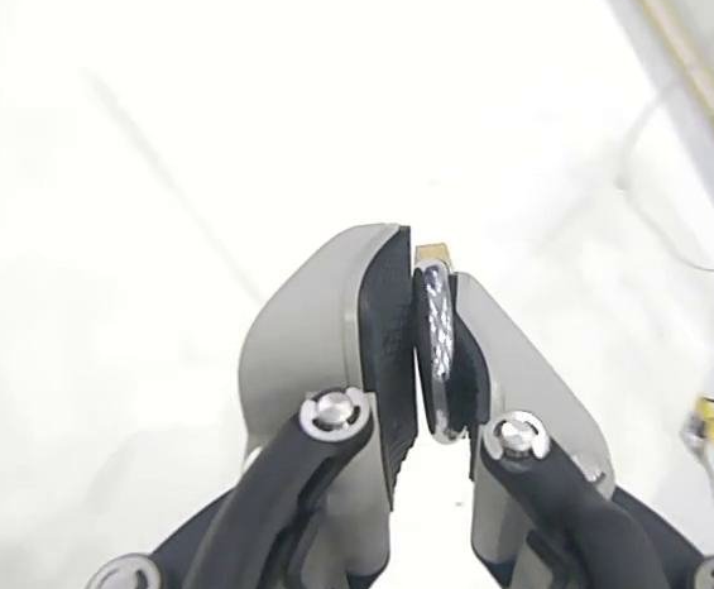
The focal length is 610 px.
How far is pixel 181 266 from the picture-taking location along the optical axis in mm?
261

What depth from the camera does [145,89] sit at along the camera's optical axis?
0.902 feet

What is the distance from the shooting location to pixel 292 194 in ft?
1.003

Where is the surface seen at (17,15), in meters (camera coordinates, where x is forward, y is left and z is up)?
(0.251, 0.134, 0.110)

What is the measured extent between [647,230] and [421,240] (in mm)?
299

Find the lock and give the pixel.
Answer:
(437, 345)

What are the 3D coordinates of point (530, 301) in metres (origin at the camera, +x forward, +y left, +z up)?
(0.395, -0.116, -0.005)

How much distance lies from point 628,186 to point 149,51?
428 millimetres

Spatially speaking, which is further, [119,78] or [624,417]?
[624,417]

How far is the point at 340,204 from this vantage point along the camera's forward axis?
32.1 cm

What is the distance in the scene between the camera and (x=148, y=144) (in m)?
0.269

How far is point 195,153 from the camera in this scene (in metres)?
0.280

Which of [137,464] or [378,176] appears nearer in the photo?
[137,464]

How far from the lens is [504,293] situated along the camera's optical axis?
381 mm

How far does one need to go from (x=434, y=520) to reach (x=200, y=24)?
0.269m

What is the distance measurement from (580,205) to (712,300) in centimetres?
23.0

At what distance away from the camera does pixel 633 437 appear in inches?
16.65

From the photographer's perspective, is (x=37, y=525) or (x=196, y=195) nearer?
(x=37, y=525)
